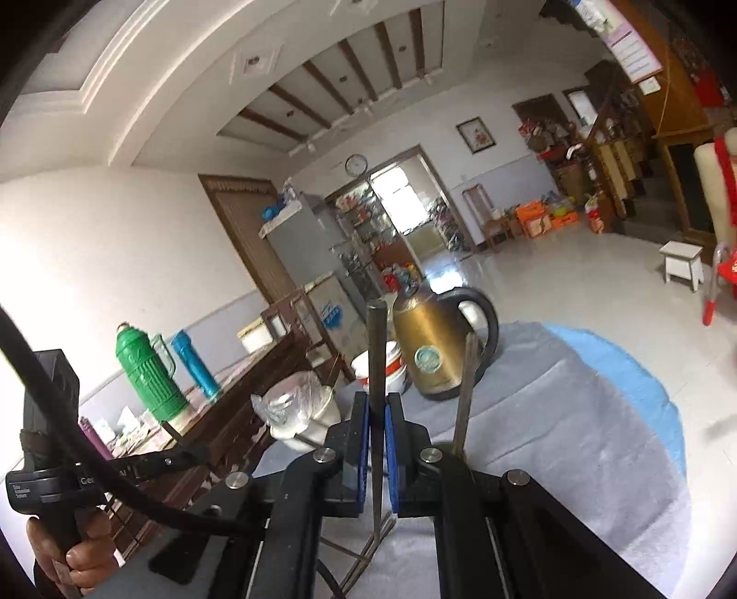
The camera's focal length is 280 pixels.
[request] I need to know which of the brass kettle at (431,350) and pixel (358,545) is farther from the camera.
[reply] the brass kettle at (431,350)
[request] Depth estimate for pixel (151,208), please.
[reply] about 5.3 ft
[request] Compute the depth of pixel (319,352) in camera coordinates.
[reply] about 5.9 ft
[request] Tell which is farther away: pixel (225,458) or pixel (255,217).
[reply] pixel (255,217)
[request] In this picture, how far from the camera is pixel (393,108)?
[reply] about 11.4 ft
